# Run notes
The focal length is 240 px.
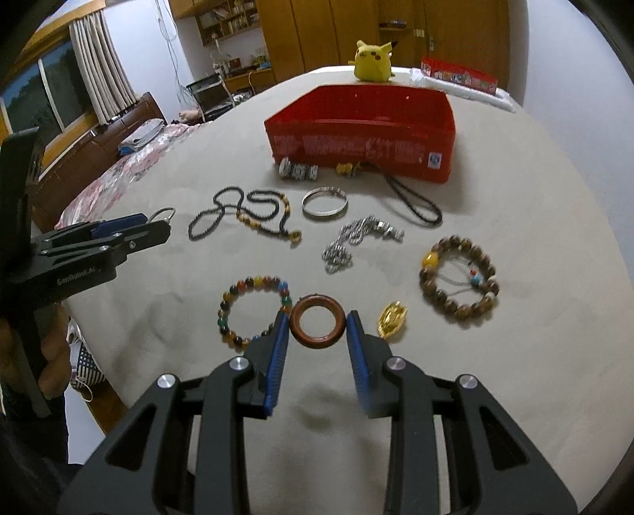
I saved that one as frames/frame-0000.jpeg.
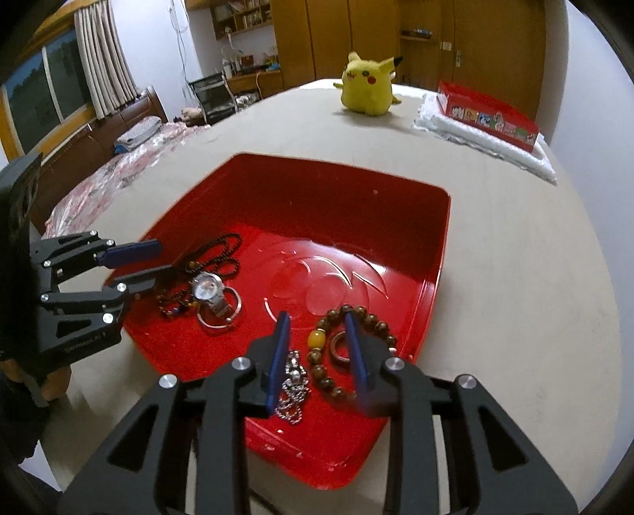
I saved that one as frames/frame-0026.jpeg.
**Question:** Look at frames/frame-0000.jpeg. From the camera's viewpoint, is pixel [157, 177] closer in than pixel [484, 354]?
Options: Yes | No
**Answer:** No

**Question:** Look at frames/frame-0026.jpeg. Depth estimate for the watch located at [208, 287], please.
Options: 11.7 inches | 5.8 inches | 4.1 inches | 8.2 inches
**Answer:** 8.2 inches

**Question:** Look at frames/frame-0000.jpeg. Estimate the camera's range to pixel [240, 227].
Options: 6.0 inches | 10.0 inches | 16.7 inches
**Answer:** 10.0 inches

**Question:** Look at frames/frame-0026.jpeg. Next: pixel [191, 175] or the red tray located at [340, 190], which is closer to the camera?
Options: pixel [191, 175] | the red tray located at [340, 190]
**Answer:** the red tray located at [340, 190]

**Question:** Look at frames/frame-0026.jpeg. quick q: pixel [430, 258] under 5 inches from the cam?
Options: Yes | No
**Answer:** No

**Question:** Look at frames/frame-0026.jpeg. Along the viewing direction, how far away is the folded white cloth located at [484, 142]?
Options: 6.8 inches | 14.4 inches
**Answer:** 14.4 inches

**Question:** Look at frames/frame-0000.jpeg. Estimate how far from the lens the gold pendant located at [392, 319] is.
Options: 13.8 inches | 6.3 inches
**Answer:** 6.3 inches

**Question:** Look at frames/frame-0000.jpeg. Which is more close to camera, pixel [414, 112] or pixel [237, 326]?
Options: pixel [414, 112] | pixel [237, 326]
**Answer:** pixel [237, 326]

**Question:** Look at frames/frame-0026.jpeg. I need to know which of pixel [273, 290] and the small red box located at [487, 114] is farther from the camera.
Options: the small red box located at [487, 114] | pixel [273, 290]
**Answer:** the small red box located at [487, 114]

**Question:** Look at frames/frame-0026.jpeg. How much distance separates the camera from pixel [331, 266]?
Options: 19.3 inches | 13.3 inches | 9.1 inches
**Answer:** 9.1 inches

